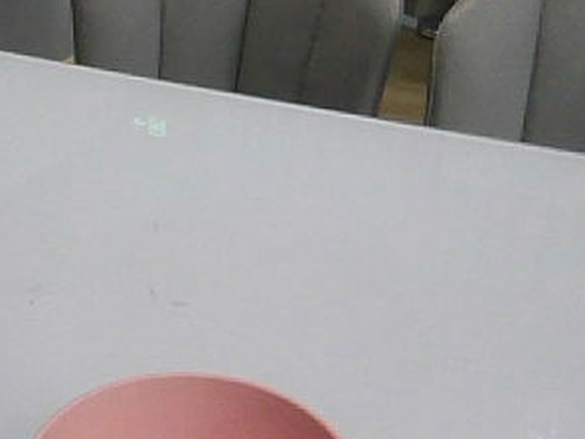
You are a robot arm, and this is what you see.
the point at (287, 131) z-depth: 88.3 centimeters.
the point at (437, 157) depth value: 85.2 centimeters.
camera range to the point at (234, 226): 70.7 centimeters.
